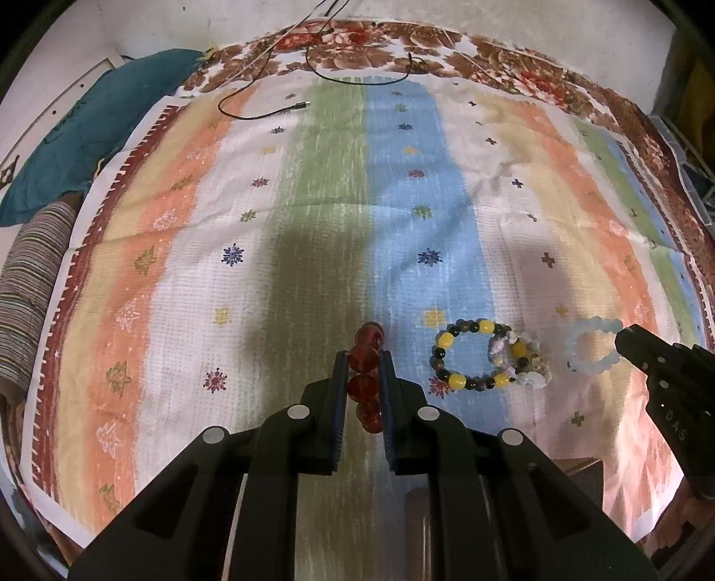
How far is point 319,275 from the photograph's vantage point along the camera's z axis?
240 millimetres

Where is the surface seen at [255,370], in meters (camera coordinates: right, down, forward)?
(-0.085, 0.060, 0.202)

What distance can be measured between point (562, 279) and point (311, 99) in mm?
462

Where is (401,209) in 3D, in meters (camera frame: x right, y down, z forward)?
(0.041, -0.090, 0.276)

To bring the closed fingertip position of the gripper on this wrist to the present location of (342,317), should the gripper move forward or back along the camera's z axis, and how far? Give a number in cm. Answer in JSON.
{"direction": "forward", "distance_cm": 9.5}

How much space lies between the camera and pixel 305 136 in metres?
0.332

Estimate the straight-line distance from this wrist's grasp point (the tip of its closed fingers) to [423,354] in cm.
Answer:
9.9

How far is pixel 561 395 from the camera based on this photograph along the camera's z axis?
0.194 meters

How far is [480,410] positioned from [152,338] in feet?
0.999

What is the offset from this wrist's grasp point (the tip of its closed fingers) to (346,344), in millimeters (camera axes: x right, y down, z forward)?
(-13, 4, 85)

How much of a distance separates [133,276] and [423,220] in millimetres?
334

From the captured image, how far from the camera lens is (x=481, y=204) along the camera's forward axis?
0.278 meters

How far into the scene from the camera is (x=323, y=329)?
0.220m

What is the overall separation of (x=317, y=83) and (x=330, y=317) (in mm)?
477

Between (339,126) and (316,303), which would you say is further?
(339,126)

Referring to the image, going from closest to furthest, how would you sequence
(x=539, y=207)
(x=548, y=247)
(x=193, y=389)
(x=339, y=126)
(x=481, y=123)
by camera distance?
(x=193, y=389) → (x=548, y=247) → (x=539, y=207) → (x=339, y=126) → (x=481, y=123)

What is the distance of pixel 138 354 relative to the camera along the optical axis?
20.0 centimetres

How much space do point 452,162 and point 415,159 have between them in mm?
49

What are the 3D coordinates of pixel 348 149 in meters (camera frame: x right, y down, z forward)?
(-0.018, -0.189, 0.320)

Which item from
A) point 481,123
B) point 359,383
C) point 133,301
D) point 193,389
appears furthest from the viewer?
point 481,123

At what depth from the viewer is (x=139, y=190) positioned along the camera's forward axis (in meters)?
0.303

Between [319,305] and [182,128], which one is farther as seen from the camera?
[182,128]

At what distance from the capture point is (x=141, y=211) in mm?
282

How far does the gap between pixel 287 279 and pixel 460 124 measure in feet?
1.202

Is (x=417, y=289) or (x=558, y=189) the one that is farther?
(x=558, y=189)

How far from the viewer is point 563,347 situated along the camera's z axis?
0.212 metres

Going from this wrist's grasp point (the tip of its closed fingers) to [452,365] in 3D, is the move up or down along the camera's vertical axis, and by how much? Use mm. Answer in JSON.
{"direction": "down", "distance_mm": 23}
